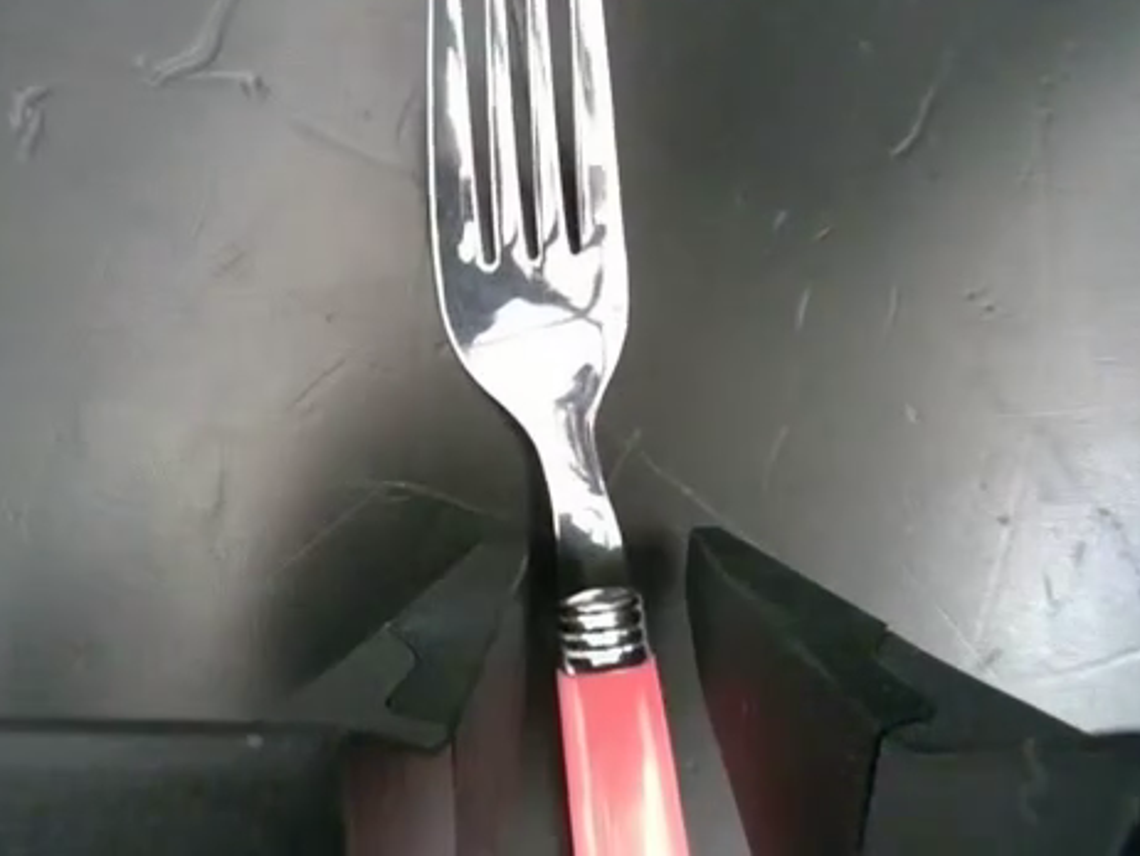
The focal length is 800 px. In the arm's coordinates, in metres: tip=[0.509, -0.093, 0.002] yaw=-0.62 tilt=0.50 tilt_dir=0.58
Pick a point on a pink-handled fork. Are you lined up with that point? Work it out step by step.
Pink-handled fork: at (561, 390)
Where the gripper would land: (604, 559)
Gap right in the image ≈ -0.007 m
Gap up in the image ≈ 0.022 m
Image right, in the arm's axes = (cos(yaw), sin(yaw)) = (cos(-0.62), sin(-0.62)) = (0.814, -0.581)
Image up, in the arm's axes = (-sin(yaw), cos(yaw)) = (0.581, 0.814)
Move = gap right · image right + gap up · image up = -0.007 · (0.814, -0.581) + 0.022 · (0.581, 0.814) = (0.007, 0.022) m
Goal = tip + move = (0.509, -0.093) + (0.007, 0.022) = (0.516, -0.071) m
Length of the move = √(0.007² + 0.022²) = 0.023 m
Lined up (within 0.02 m)? 0.023 ≥ 0.02, so no
